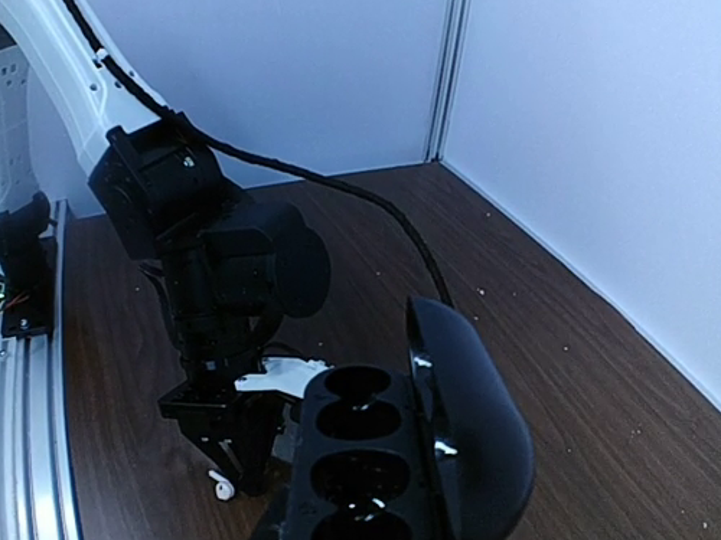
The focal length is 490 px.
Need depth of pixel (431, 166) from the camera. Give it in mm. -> roughly 944 millimeters
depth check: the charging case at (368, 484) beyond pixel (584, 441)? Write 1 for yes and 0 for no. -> 0
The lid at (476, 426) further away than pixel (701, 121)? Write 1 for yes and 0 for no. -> 0
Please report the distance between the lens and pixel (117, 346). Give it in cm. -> roughly 49.9 centimeters
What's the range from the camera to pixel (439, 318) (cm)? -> roughly 9.4 centimeters
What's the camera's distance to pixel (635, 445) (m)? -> roughly 0.461 meters
